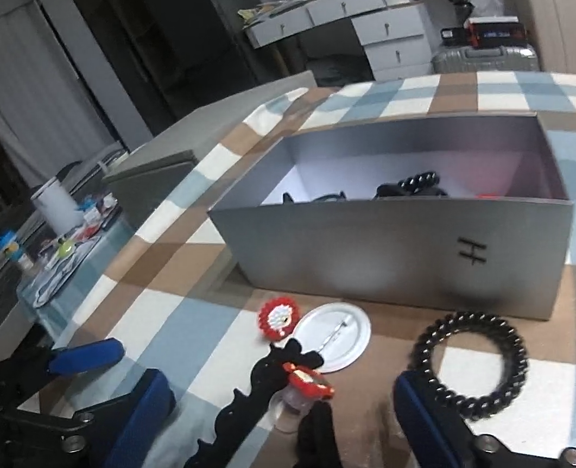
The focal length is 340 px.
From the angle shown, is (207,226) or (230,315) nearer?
(230,315)

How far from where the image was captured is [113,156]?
159.1cm

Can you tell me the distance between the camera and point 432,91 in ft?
1.396

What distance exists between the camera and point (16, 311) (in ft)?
3.600

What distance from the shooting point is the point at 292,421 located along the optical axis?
13.4cm

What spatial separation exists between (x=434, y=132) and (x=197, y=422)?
0.710 feet

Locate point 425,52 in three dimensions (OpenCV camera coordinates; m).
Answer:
(0.659, -0.908, 1.370)

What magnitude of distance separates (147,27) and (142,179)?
84.89 inches

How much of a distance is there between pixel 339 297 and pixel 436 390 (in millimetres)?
83

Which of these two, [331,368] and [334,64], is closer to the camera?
[331,368]

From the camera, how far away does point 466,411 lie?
0.334ft

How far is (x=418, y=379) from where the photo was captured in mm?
96

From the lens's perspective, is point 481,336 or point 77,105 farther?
point 77,105

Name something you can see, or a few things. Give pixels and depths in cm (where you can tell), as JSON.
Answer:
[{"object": "red flower ring", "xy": [278, 317]}, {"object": "black spiral hair tie", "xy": [473, 365]}, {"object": "white round badge", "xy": [337, 338], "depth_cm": 15.9}, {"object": "grey box", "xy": [410, 254], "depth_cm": 13.8}]

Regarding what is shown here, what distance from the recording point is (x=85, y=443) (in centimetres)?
6.1

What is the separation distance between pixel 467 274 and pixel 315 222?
0.237ft

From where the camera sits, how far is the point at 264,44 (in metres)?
1.742

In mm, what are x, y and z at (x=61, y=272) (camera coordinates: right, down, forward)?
(-601, 81, 738)
